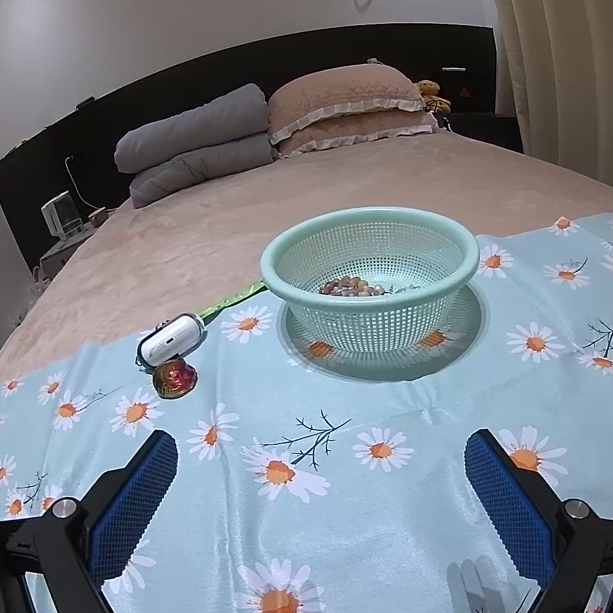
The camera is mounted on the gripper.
Which vertical edge of the frame is the closest one to the mint-green basket near column 422, row 257, right or left?
Right
Is the claim 'the mint-green basket near column 422, row 257 is not on the right side of the photo' correct?
No
